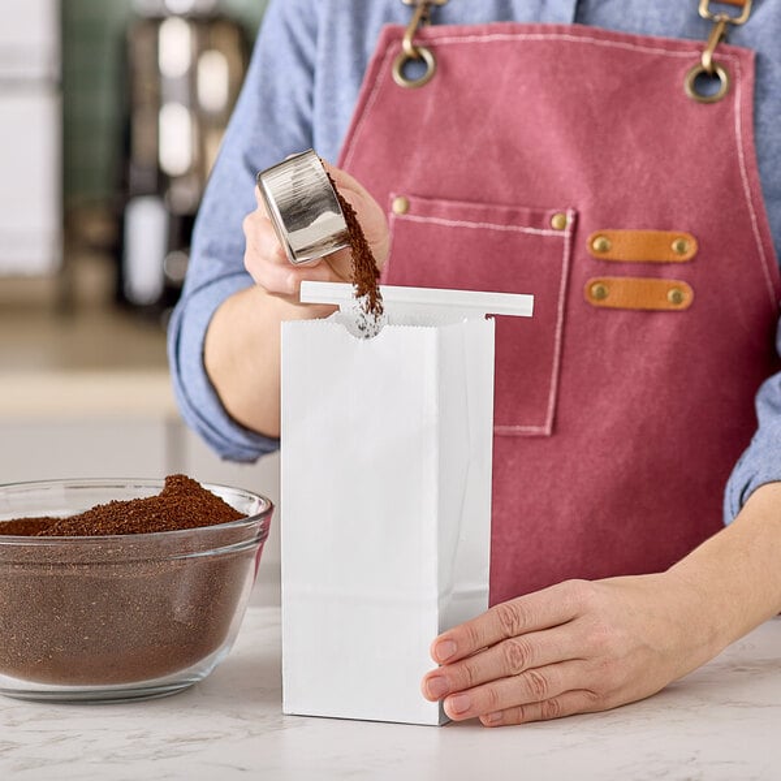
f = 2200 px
Query: What's the depth of the white paper bag in this frame?
A: 1.2 meters B: 1.8 meters C: 2.7 meters D: 3.9 meters
Result: A
Query: How far apart, point to point, are the white paper bag at [385, 495] and the brass grommet at [408, 59]?
A: 1.2 meters B: 0.4 meters C: 0.5 meters D: 0.8 meters
Result: C
Query: Depth reading at the brass grommet at [408, 59]?
A: 1.7 meters B: 0.8 meters
Result: A
Query: Next, the distance between the point at [734, 29] and the point at [438, 648].
A: 1.0 meters B: 0.6 meters C: 0.4 meters
Result: B
Query: Of the point at [168, 508] and the point at [734, 29], is the latter farther from the camera?
A: No B: Yes
Result: B
Query: Can you tell if the stainless steel scoop at [303, 207] is more than 0.5 meters away from the camera?
A: Yes B: No
Result: A
Query: What is the distance between the stainless steel scoop at [303, 207] and the point at [168, 508], measured point to point?
A: 0.1 meters B: 0.3 meters C: 0.2 meters D: 0.6 meters
Result: C
